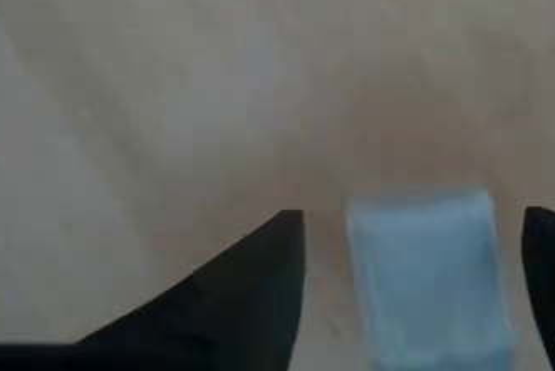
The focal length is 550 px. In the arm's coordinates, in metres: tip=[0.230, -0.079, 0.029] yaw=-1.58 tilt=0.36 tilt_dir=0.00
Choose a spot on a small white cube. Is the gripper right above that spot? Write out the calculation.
Small white cube: at (430, 286)
Going straight down, the gripper lands at: (412, 232)
Gap right in the image ≈ 0.003 m
Gap up in the image ≈ -0.009 m
Image right, in the arm's axes = (cos(yaw), sin(yaw)) = (cos(-1.58), sin(-1.58)) = (-0.009, -1.000)
Image up, in the arm's axes = (-sin(yaw), cos(yaw)) = (1.000, -0.009)
Move = gap right × image right + gap up × image up = 0.003 × (-0.009, -1.000) + (-0.009) × (1.000, -0.009) = (-0.009, -0.003) m
New position = tip + move = (0.230, -0.079) + (-0.009, -0.003) = (0.221, -0.082) m
Distance to move = √((-0.009)² + (-0.003)²) = 0.009 m
Lined up (within 0.02 m)? 0.009 < 0.02, so yes
